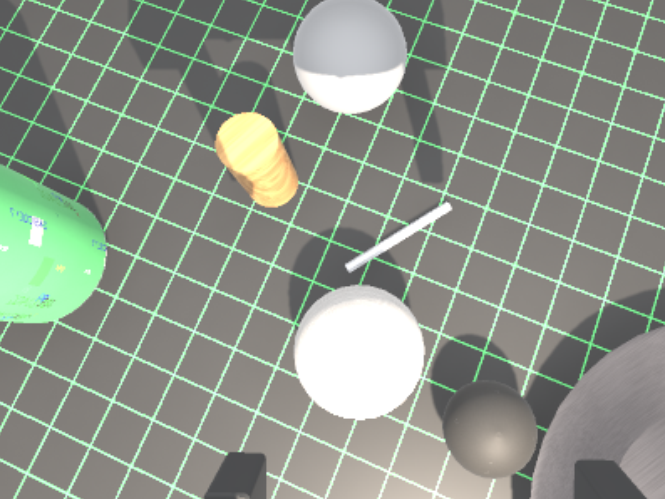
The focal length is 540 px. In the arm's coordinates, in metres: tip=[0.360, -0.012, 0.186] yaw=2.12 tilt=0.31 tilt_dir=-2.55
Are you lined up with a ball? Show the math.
Ball: at (359, 352)
Spot straight below the gripper: (398, 417)
Error right in the image ≈ -0.017 m
Error up in the image ≈ 0.030 m
Image right, in the arm's axes = (cos(yaw), sin(yaw)) = (cos(2.12), sin(2.12)) = (-0.522, 0.853)
Image up, in the arm's axes = (-sin(yaw), cos(yaw)) = (-0.853, -0.522)
Move = error right × image right + error up × image up = -0.017 × (-0.522, 0.853) + 0.030 × (-0.853, -0.522) = (-0.017, -0.030) m
New position = tip + move = (0.360, -0.012) + (-0.017, -0.030) = (0.343, -0.042) m
Length of the move = √((-0.017)² + (-0.030)²) = 0.034 m
Lined up (within 0.02 m)? 0.034 ≥ 0.02, so no
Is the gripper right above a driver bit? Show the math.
Driver bit: at (397, 236)
Spot straight below the gripper: (398, 417)
Error right in the image ≈ 0.000 m
Error up in the image ≈ 0.087 m
Image right, in the arm's axes = (cos(yaw), sin(yaw)) = (cos(2.12), sin(2.12)) = (-0.522, 0.853)
Image up, in the arm's axes = (-sin(yaw), cos(yaw)) = (-0.853, -0.522)
Move = error right × image right + error up × image up = 0.000 × (-0.522, 0.853) + 0.087 × (-0.853, -0.522) = (-0.074, -0.045) m
New position = tip + move = (0.360, -0.012) + (-0.074, -0.045) = (0.286, -0.057) m
Length of the move = √((-0.074)² + (-0.045)²) = 0.087 m
Lined up (within 0.02 m)? 0.087 ≥ 0.02, so no
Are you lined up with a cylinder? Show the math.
Cylinder: at (257, 158)
Spot straight below the gripper: (398, 417)
Error right in the image ≈ -0.061 m
Error up in the image ≈ 0.110 m
Image right, in the arm's axes = (cos(yaw), sin(yaw)) = (cos(2.12), sin(2.12)) = (-0.522, 0.853)
Image up, in the arm's axes = (-sin(yaw), cos(yaw)) = (-0.853, -0.522)
Move = error right × image right + error up × image up = -0.061 × (-0.522, 0.853) + 0.110 × (-0.853, -0.522) = (-0.062, -0.109) m
New position = tip + move = (0.360, -0.012) + (-0.062, -0.109) = (0.298, -0.121) m
Length of the move = √((-0.062)² + (-0.109)²) = 0.125 m
Lined up (within 0.02 m)? 0.125 ≥ 0.02, so no
